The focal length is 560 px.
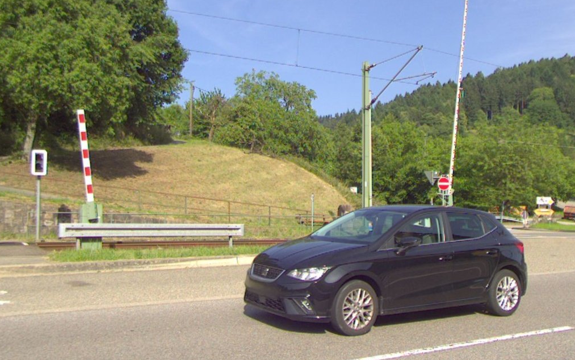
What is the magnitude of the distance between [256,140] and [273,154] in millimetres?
8008

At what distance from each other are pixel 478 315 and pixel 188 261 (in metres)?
6.44

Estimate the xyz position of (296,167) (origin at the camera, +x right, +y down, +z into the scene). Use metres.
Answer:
(0.67, -0.92, 43.73)

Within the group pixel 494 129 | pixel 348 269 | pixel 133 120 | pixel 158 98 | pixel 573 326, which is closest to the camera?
pixel 348 269

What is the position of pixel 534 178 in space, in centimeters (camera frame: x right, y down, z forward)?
(2941, -14, 6800)

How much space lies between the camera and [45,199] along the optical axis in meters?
20.8

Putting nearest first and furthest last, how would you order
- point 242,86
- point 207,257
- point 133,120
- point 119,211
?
point 207,257
point 119,211
point 133,120
point 242,86

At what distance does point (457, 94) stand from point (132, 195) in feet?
56.6

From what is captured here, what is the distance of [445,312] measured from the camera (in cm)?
766

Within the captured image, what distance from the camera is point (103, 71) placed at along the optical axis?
83.9ft

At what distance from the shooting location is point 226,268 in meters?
11.4

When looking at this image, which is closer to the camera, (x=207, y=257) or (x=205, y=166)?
(x=207, y=257)

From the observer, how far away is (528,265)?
7.97 m

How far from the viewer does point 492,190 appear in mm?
65332

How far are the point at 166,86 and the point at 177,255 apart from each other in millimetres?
32984

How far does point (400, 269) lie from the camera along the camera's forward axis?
7.02 metres

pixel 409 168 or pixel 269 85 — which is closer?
pixel 269 85

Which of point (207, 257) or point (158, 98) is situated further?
point (158, 98)

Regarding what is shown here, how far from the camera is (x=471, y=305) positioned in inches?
319

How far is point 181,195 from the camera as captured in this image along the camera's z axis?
2799cm

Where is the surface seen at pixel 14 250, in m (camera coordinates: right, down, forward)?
(-6.66, 1.65, 13.29)

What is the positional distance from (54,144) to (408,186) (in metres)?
52.6

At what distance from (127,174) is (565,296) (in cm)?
2403
